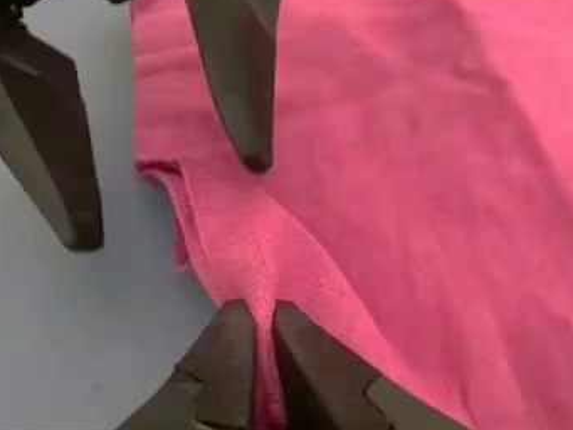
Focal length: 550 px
[request] Is the spot at (429, 133) less than 130 mm away from where the picture was taken?
[reply] No.
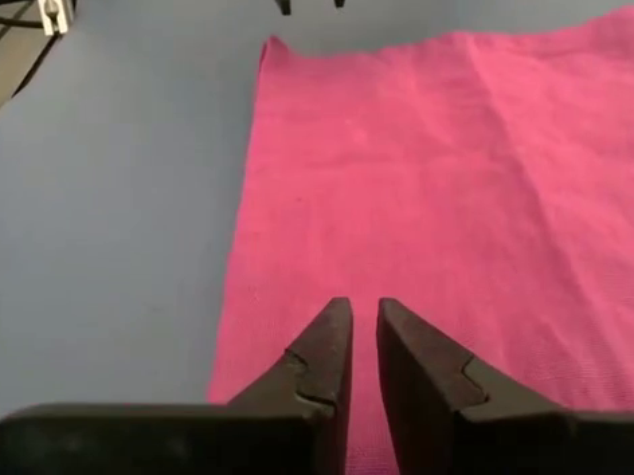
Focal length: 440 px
[request] Is the spot at (547, 137) less than 400 mm away from where the picture was taken?
[reply] Yes.
